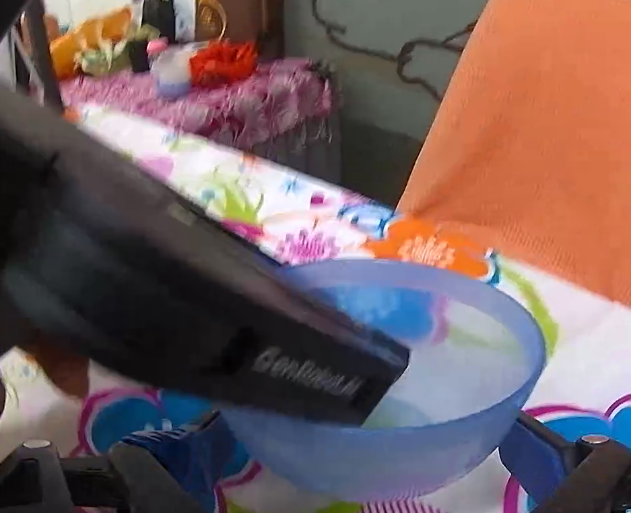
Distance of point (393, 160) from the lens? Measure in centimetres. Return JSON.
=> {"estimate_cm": 145.7}
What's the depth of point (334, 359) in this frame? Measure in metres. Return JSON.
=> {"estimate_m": 0.089}
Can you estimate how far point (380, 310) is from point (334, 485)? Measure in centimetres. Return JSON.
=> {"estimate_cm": 6.8}
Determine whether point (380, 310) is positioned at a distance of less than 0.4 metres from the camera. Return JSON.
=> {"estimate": true}
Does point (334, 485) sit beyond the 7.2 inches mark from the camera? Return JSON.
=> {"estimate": false}
